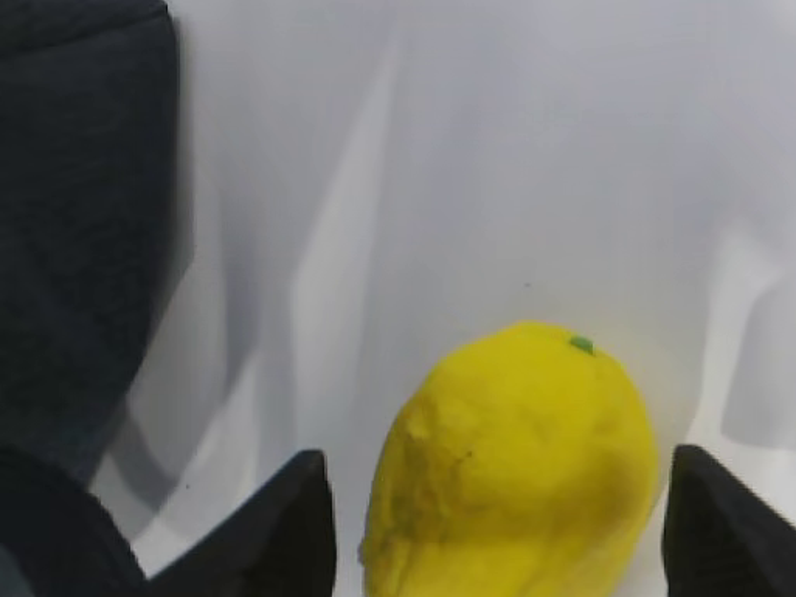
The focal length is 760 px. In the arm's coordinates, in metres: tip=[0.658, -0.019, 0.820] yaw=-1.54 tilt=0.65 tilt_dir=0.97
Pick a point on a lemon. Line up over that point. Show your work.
Lemon: pixel (509, 500)
Spot straight below the gripper: (498, 498)
Gap right in the image ≈ 0.001 m
Gap up in the image ≈ -0.001 m
Image right, in the arm's axes = (cos(yaw), sin(yaw)) = (cos(-1.54), sin(-1.54)) = (0.031, -1.000)
Image up, in the arm's axes = (-sin(yaw), cos(yaw)) = (1.000, 0.031)
Move = gap right × image right + gap up × image up = 0.001 × (0.031, -1.000) + (-0.001) × (1.000, 0.031) = (-0.001, -0.001) m
Target = tip + move = (0.658, -0.019) + (-0.001, -0.001) = (0.657, -0.020) m
Length of the move = √((-0.001)² + (-0.001)²) = 0.001 m
Lined up before the move (within 0.02 m)? 0.001 < 0.02, so yes
